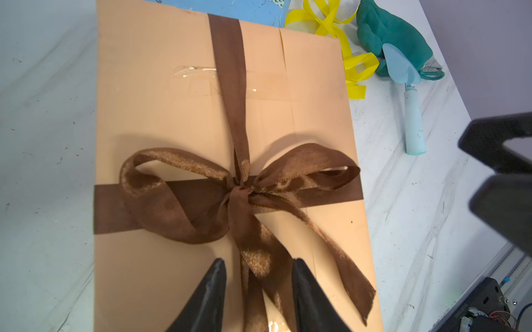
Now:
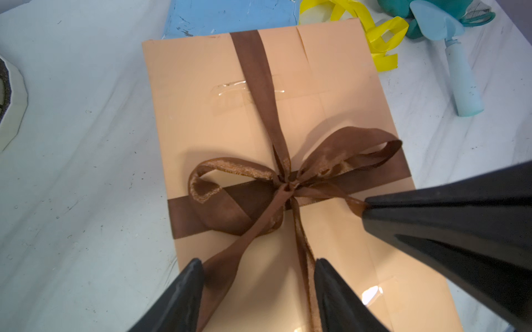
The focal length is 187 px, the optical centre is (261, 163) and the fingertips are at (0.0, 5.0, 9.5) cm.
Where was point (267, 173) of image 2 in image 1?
[221, 173]
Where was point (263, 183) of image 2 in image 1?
[215, 183]
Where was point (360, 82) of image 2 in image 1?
[329, 101]
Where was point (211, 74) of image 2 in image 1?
[178, 51]
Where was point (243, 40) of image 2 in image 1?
[221, 25]
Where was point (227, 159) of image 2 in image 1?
[176, 151]
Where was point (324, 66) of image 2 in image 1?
[300, 76]
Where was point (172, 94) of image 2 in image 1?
[124, 61]
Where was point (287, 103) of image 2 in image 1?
[257, 103]
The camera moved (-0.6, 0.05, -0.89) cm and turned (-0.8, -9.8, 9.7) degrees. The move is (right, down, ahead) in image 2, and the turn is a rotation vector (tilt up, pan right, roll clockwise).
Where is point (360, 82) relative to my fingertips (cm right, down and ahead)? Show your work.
Match in image 1: (329, 101)
Lens distortion: small
Without the rotation = (329, 101) rotated by (0.8, 9.8, -9.7) degrees = (355, 79)
Parallax in x = 355 - 360 = -5 px, too small to triangulate
Estimated depth: about 13.6 cm
Right of the camera: about 7.2 cm
Down from the camera: about -5.6 cm
Offset = (right, down, depth) - fingertips = (7.2, -5.6, 13.6) - (0.0, 5.0, 9.5) = (7.2, -10.6, 4.1) cm
If I closed now, would that point be between the fingertips? no
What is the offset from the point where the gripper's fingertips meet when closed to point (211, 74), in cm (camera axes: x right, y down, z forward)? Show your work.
Match in image 1: (178, 51)
Lens distortion: small
Without the rotation = (178, 51) rotated by (0.8, 9.8, -9.7) degrees = (197, 67)
Parallax in x = 197 - 211 = -14 px
Pixels from centre = 197 - 261 = -64 px
Depth = (focal length * move right - pixels from centre * move ahead) / parallax = (187 * (-0.6) - (-64) * (-0.89)) / (-14) = (-112.2 - 56.96) / (-14) = -169.16 / (-14) = 12.1 cm
Right of the camera: about -3.2 cm
Down from the camera: about -5.5 cm
Offset = (right, down, depth) - fingertips = (-3.2, -5.5, 12.1) - (0.0, 5.0, 9.5) = (-3.2, -10.5, 2.6) cm
If I closed now, would that point be between the fingertips? no
